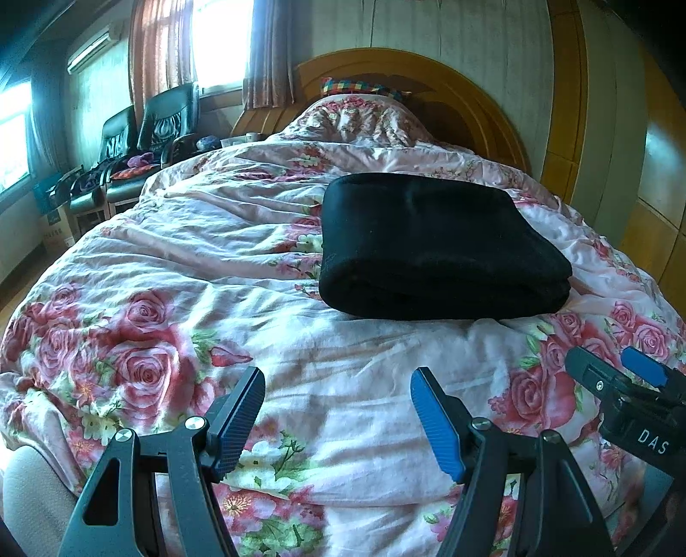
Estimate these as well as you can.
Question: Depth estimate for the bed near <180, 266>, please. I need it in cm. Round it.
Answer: 27

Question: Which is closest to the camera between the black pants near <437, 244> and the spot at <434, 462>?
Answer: spot at <434, 462>

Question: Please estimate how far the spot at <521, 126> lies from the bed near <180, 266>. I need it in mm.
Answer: 2236

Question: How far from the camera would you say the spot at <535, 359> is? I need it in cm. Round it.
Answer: 17

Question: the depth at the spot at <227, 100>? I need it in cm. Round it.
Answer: 140

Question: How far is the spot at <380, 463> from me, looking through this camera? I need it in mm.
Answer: 134

